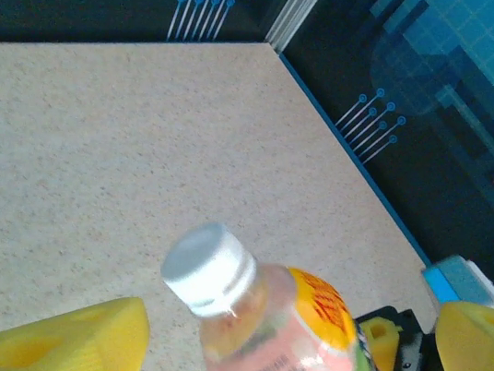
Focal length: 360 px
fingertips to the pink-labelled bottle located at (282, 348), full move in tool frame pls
left by 3 millimetres; down by 40 millimetres; forward by 23 millimetres
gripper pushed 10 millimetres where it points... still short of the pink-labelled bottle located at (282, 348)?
yes
